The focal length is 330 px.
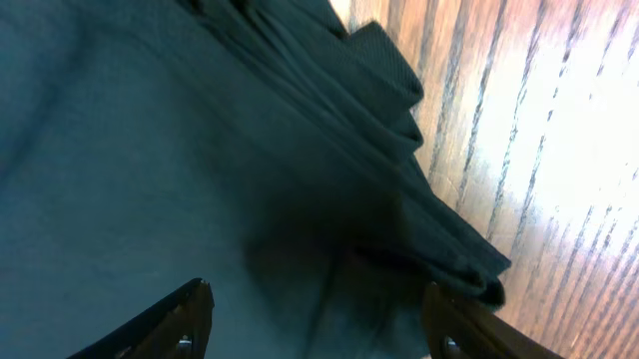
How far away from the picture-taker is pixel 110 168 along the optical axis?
0.389 ft

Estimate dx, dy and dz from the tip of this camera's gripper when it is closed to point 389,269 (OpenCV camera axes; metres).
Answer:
(0.025, -0.003, 0.017)

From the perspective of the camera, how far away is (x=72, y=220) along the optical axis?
0.129 m

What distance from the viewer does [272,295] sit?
0.127 m

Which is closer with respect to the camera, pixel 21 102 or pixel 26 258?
pixel 21 102

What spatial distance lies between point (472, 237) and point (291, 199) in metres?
0.060

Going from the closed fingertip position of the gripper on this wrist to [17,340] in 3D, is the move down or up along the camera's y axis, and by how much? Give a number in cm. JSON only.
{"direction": "down", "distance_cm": 4.3}

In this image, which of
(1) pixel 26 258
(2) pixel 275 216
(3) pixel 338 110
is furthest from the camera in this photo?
(1) pixel 26 258

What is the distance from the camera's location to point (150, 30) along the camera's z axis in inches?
3.72

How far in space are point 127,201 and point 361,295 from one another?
0.095 metres

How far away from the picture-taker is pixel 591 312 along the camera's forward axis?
119 millimetres

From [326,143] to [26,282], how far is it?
14.9cm

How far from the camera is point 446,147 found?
4.23 inches

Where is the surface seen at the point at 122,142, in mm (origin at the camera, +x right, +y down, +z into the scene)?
(-69, -13, 114)

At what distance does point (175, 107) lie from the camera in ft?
0.348

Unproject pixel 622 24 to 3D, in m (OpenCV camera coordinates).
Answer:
(0.085, -0.043, 0.090)

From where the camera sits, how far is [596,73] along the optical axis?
94 millimetres

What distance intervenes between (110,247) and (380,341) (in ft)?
0.374

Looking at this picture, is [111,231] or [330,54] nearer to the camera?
[330,54]

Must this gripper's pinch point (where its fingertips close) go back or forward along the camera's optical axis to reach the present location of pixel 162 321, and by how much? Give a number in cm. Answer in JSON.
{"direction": "back", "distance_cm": 2.8}

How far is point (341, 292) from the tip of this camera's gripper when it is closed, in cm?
2.8

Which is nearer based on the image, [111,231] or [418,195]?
[418,195]

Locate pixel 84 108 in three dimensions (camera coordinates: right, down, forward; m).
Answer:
(-0.081, -0.024, 0.111)

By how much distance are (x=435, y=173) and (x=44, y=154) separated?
142 mm

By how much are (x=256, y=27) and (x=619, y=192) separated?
12.5 centimetres

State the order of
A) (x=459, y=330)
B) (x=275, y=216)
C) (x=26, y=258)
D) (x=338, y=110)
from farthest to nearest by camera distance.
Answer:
(x=26, y=258)
(x=275, y=216)
(x=338, y=110)
(x=459, y=330)

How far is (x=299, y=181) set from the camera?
0.358 ft
